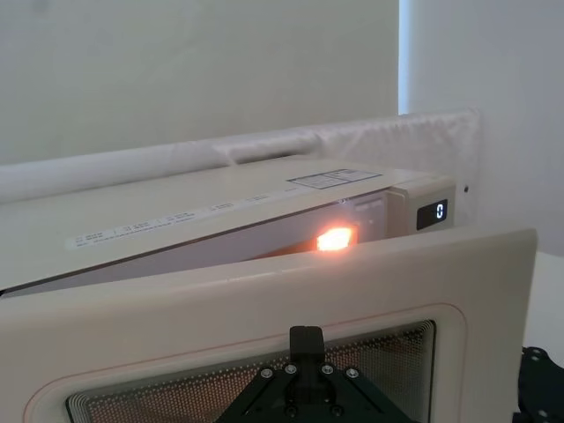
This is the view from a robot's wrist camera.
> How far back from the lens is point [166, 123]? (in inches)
23.4 in.
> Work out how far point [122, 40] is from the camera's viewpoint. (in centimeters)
53.8 cm.
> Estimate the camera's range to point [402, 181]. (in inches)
14.7 in.
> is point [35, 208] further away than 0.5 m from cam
No.
